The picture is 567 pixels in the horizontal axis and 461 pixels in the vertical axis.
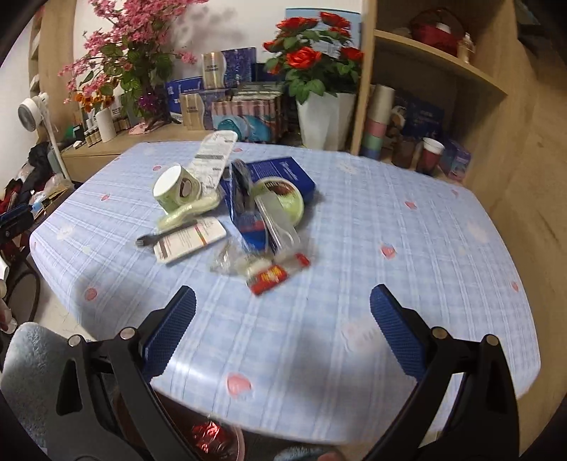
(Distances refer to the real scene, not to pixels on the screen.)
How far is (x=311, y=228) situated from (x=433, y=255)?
21.5cm

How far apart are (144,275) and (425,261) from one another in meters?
0.424

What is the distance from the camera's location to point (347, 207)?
0.383 meters

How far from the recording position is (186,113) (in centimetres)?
76.1

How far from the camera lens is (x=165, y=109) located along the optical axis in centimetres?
87.2

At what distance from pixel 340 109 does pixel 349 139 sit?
123 millimetres

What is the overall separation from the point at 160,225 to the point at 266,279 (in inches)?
7.99

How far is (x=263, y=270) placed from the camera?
0.267m

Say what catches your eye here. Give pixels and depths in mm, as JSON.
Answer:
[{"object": "table", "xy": [408, 248], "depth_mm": 312}]

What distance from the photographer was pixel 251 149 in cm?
55.9

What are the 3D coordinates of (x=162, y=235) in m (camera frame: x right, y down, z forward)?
(-0.185, 0.013, 0.296)

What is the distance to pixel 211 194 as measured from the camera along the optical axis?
33.8 cm

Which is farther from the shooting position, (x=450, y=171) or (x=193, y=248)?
(x=450, y=171)

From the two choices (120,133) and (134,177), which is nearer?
(134,177)

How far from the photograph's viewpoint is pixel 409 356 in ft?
0.209

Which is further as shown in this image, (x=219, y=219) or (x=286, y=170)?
(x=286, y=170)

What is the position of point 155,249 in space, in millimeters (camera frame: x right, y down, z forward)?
(-188, 32, 279)

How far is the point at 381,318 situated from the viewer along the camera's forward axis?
9.5 centimetres
